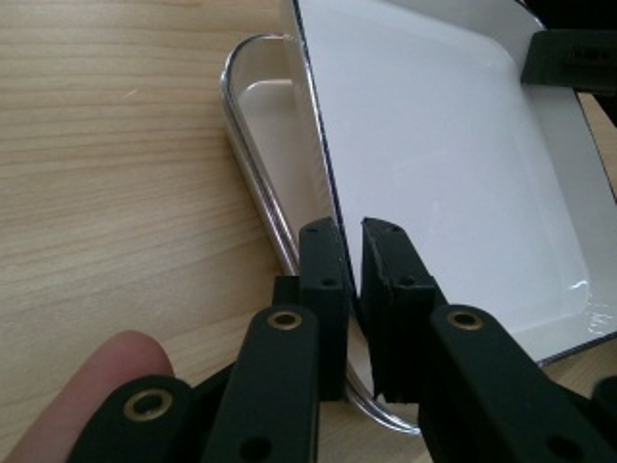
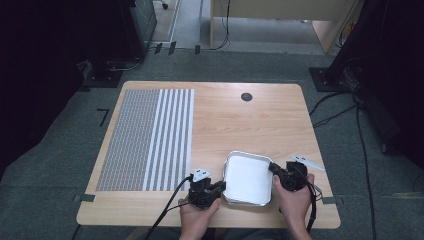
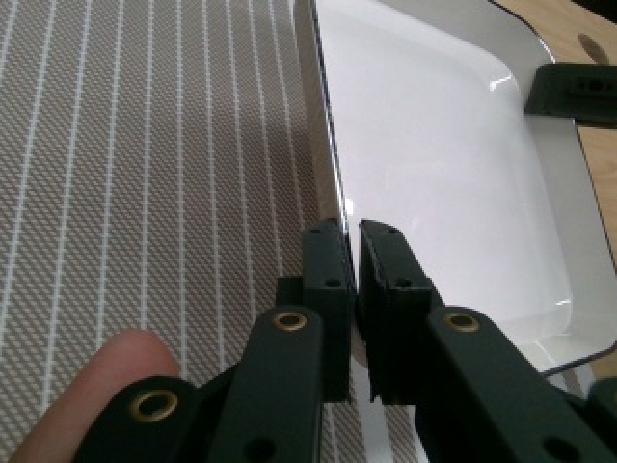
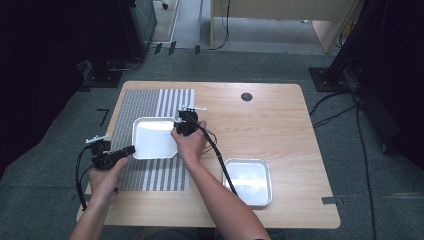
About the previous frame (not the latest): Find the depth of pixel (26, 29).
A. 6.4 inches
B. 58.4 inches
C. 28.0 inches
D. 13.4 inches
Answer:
A
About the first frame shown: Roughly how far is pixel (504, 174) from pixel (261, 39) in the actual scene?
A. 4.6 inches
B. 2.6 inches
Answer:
A
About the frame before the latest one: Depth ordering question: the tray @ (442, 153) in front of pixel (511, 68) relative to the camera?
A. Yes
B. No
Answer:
A
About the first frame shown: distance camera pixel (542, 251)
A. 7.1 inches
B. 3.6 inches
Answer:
A
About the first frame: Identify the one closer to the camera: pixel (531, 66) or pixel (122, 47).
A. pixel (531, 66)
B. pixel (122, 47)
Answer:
B
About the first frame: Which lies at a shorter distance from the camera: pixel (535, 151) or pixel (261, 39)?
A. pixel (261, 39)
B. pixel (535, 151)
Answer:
A
